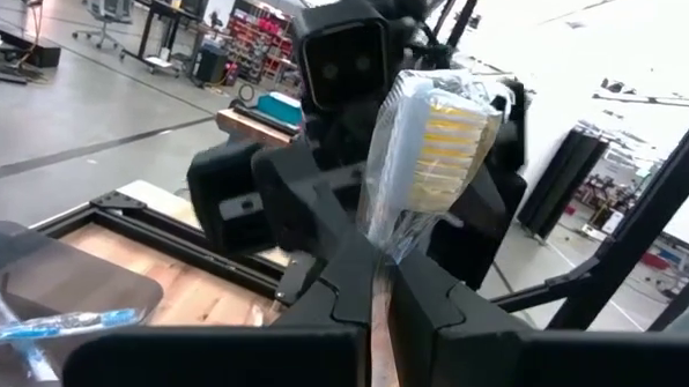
Q1. Give me the range from the camera to point (x=155, y=71). (in feet) Answer in JSON.
A1. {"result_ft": 17.2}

Q2. Which one's further back, point (x=0, y=112) or the wrapped toothbrush at (x=422, y=154)? Answer in JSON.
A2. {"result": "point (x=0, y=112)"}

Q3. How far back is point (x=622, y=43) relative to point (x=293, y=181), as seen by the camera, in feet? Answer in JSON.
A3. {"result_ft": 12.9}

Q4. need distance the wrapped toothbrush at (x=422, y=154) to point (x=622, y=43)
(in feet) Answer in JSON.
A4. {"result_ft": 17.4}

